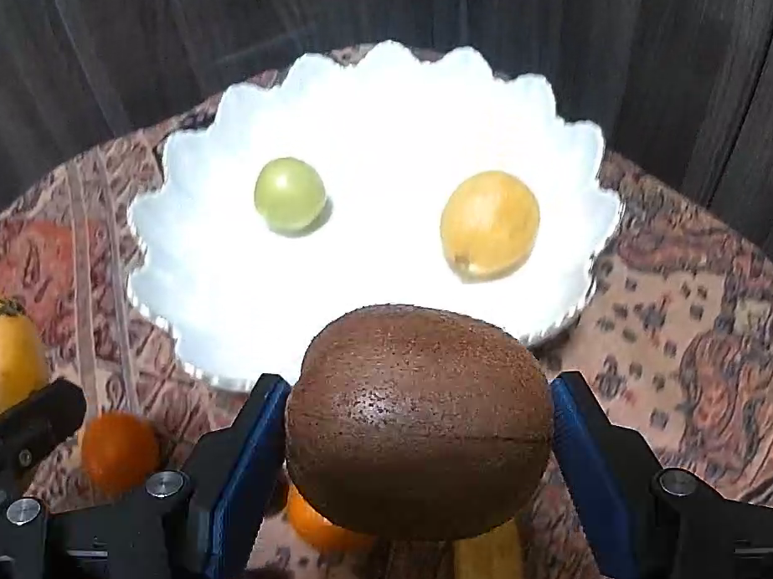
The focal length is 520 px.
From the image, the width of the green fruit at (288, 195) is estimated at 4.4 centimetres.
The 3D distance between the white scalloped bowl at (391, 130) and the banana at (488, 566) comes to 29.3 centimetres.
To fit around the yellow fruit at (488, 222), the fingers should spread 5.4 centimetres.
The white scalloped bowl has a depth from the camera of 37.4 centimetres.
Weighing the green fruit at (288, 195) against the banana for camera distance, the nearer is the banana.
